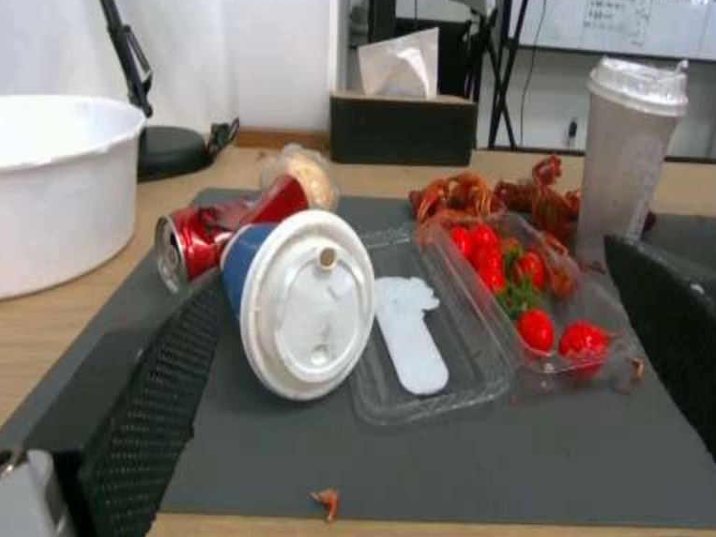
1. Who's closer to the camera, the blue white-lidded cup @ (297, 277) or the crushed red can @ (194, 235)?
the blue white-lidded cup
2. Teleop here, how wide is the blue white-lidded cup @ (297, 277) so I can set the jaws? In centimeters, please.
8.7 centimeters
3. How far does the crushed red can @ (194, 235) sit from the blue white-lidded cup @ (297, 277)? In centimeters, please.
13.8 centimeters
